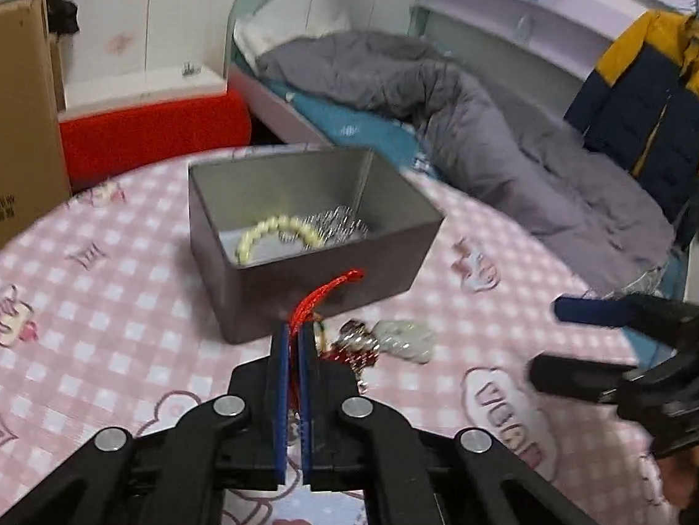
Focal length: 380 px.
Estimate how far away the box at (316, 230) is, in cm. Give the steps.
Physical span ≈ 11.2 cm
Edge pixels: (292, 153), (341, 311)
Span in pixels = sqrt((341 - 292)^2 + (311 - 153)^2) = 165 px
Depth = focal length * physical span / span in pixels = 380 * 11.2 / 165 = 25.8 cm
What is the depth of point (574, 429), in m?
0.185
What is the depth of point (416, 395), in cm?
20.4
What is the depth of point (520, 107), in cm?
115.6
